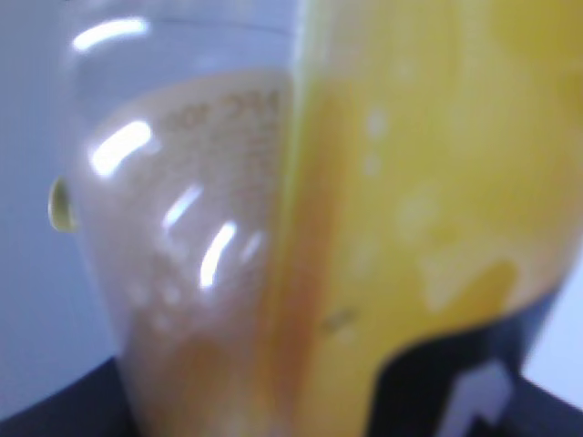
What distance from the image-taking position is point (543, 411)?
0.221 ft

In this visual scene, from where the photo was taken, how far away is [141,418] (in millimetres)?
69

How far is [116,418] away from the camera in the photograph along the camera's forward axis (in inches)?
2.54

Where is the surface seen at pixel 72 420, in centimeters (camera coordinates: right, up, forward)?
(-3.1, -3.0, 6.4)

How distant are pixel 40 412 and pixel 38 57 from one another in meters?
0.22

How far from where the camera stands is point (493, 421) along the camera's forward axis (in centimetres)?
6.7

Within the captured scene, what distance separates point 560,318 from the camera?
197 millimetres

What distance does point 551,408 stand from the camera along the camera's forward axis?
69mm

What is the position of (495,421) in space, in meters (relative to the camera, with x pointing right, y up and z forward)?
(0.029, -0.032, 0.066)

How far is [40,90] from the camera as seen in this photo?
23.2cm

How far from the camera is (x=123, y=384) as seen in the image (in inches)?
2.94

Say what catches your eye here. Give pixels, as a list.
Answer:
- blurred bottle (393, 228)
